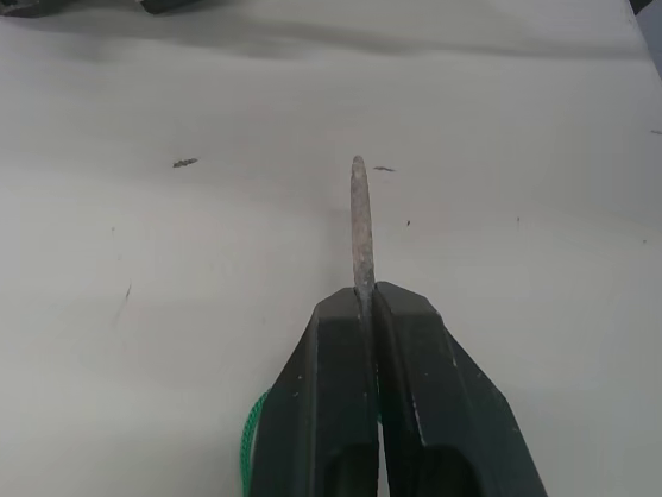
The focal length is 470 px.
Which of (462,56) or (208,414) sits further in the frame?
(462,56)

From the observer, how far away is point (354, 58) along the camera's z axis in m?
0.191

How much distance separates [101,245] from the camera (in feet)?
0.449

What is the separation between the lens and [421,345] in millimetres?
69

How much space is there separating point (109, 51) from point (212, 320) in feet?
0.426

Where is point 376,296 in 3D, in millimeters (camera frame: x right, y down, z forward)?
(8, 9, 89)

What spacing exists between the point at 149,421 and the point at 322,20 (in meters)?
0.173

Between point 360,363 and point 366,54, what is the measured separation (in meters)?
0.158

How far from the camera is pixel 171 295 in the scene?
12.9 cm

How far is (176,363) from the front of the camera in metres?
0.118

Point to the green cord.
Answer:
[250, 435]

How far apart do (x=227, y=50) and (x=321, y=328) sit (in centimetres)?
15.4

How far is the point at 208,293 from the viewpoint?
0.129 m

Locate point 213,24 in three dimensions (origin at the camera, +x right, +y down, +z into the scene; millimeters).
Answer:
(-50, -95, 199)

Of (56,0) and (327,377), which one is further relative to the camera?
(56,0)

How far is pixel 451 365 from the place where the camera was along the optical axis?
0.219 feet

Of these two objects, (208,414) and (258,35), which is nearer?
(208,414)

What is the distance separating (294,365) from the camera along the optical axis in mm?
71
